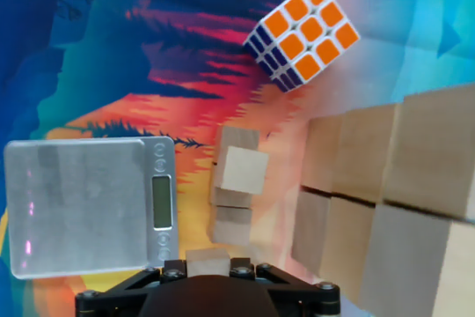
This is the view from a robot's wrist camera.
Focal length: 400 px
Q1. In a y-up frame laid over the photo, is the y component of the offset vector from the small pale wooden block at (x=243, y=163) toward the bigger cube at (x=301, y=36) positive or negative?
(A) negative
(B) positive
A1. (B) positive

Q2. Suppose the silver scale at (x=92, y=206) moved straight down the image without any sideways drift. Would it end up in the left half of the frame?
(A) yes
(B) no
A2. (A) yes

